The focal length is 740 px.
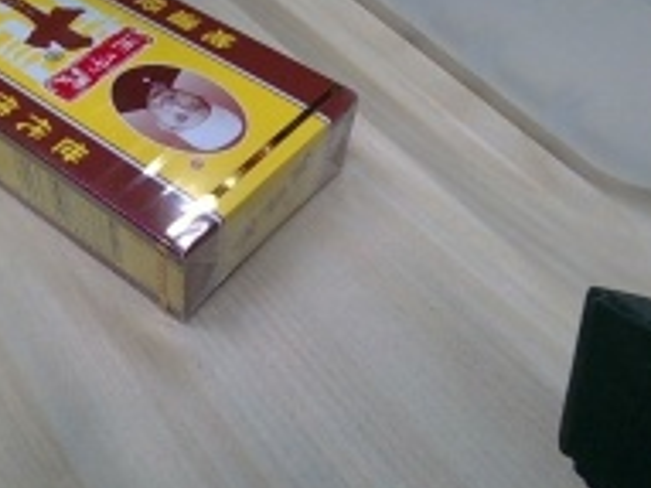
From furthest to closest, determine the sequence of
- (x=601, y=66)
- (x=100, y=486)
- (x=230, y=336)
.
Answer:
1. (x=601, y=66)
2. (x=230, y=336)
3. (x=100, y=486)

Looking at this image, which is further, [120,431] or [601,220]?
[601,220]

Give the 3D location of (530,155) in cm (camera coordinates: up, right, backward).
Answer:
(2.2, 4.8, -19.7)

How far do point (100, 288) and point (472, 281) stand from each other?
8.1 centimetres

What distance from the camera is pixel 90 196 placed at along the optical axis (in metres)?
0.140

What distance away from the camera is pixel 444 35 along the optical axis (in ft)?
0.675

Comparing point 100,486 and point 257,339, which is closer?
point 100,486

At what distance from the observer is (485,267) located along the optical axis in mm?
174

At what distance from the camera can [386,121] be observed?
7.81 inches

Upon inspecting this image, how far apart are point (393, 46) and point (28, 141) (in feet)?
0.367

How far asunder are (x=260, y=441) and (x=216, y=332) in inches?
0.99

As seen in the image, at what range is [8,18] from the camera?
0.167m

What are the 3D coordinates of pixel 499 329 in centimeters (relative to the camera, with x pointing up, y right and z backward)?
(-1.8, 3.5, -16.4)

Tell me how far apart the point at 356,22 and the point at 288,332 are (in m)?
0.107

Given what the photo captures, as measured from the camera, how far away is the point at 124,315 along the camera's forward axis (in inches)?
6.02

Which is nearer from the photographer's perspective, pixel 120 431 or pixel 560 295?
pixel 120 431

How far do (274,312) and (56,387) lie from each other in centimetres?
4.8

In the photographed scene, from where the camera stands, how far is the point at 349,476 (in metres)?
0.140

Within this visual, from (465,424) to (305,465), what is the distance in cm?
3.3

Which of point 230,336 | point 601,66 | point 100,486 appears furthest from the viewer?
point 601,66

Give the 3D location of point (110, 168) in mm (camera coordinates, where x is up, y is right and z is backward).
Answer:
(15, -43, -143)

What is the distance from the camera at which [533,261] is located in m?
0.177

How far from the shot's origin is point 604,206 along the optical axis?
0.622 feet
